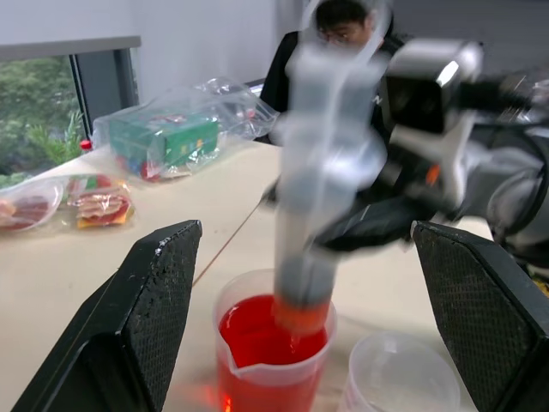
How far apart, point to point, are the point at (536, 151) and the point at (308, 171) in cm?
=> 22.0
How far apart, point to point, are the point at (130, 104) and the point at (427, 271) in cm?
=> 104.2
How far apart, point to point, are the point at (172, 299) and the point at (21, 215) in cm?
=> 45.1
What's the depth of the point at (130, 104) in this frame in cm?
=> 96.9
How much distance separates the camera from the point at (308, 171) in cm?
=> 14.0
Between the point at (427, 271) and the point at (536, 151), how much farther out is the latter in cm?
=> 16.0
